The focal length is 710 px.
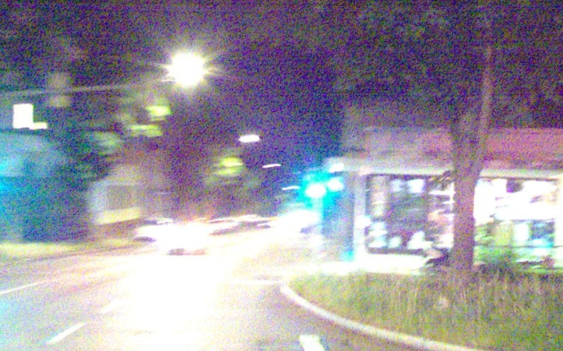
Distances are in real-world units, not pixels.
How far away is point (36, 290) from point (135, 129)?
708 inches

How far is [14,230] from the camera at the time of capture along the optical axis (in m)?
32.4

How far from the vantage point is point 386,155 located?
64.0 feet

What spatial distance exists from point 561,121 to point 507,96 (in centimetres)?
2192

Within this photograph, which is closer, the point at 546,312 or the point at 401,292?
the point at 546,312

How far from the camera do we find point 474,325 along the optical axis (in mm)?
8518

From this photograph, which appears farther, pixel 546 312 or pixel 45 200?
pixel 45 200

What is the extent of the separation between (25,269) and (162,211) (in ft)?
133

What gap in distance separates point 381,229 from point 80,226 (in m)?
18.1

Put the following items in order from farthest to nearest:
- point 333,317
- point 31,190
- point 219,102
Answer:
point 219,102 → point 31,190 → point 333,317

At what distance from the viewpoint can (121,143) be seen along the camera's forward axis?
33.2 m

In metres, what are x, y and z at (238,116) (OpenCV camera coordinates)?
(-3.83, -5.09, 64.24)

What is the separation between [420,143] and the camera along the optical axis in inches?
756

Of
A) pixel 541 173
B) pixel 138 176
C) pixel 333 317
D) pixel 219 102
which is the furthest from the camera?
pixel 219 102

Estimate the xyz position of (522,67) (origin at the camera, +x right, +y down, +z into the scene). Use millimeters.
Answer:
(3882, -1685, 11323)

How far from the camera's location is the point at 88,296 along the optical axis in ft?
47.7

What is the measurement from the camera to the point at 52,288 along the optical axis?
1630 centimetres

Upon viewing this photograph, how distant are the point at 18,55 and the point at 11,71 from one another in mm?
958

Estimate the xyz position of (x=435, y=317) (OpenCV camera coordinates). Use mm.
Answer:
(1990, 1794, 9012)

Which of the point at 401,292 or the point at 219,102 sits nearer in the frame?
the point at 401,292

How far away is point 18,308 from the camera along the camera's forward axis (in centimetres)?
1232

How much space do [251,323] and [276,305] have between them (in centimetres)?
241

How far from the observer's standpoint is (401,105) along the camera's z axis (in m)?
31.1
